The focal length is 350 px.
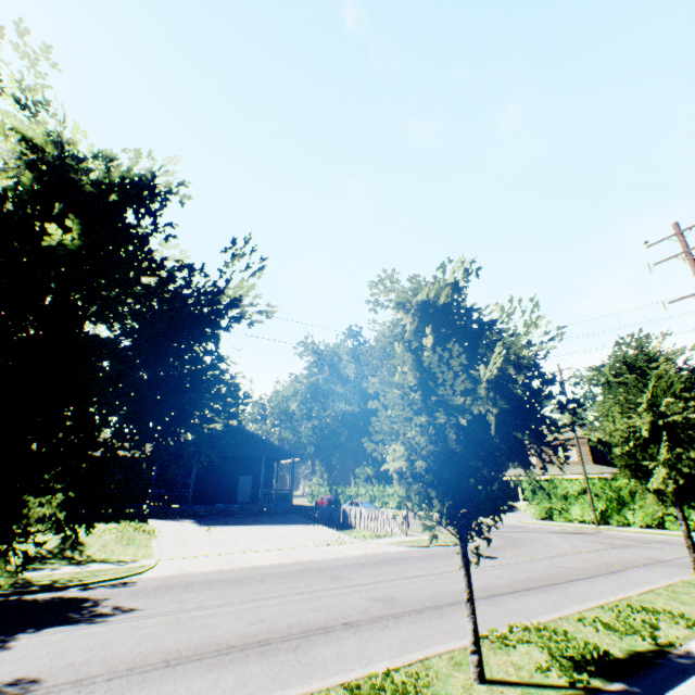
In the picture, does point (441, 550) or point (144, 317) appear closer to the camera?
point (144, 317)

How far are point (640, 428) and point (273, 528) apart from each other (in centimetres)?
1931

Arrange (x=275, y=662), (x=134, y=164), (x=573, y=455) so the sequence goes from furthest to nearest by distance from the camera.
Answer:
1. (x=573, y=455)
2. (x=275, y=662)
3. (x=134, y=164)

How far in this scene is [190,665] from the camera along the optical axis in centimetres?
575

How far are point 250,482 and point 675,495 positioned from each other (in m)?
29.1

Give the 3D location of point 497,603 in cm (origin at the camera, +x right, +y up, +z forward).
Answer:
(379, -645, 877)

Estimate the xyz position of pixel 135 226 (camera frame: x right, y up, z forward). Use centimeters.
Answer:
(-272, 155, 445)

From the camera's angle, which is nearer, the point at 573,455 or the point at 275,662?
the point at 275,662

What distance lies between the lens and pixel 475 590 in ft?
32.3

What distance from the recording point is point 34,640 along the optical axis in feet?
22.0

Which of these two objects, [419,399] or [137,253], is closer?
[137,253]

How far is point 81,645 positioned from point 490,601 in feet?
29.6

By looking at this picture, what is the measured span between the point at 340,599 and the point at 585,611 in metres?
5.71

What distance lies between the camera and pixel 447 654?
5852 millimetres

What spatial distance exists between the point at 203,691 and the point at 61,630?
14.6 ft

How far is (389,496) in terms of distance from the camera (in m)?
45.9

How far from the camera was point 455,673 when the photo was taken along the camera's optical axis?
5.23 meters

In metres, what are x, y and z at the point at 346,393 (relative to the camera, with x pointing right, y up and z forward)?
(-0.11, -9.73, 73.25)

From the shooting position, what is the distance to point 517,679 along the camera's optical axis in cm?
508

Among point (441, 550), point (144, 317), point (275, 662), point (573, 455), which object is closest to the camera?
point (144, 317)

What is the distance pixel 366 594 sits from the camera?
31.1ft

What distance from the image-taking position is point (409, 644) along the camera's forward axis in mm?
6500

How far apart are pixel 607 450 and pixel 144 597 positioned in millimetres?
47279
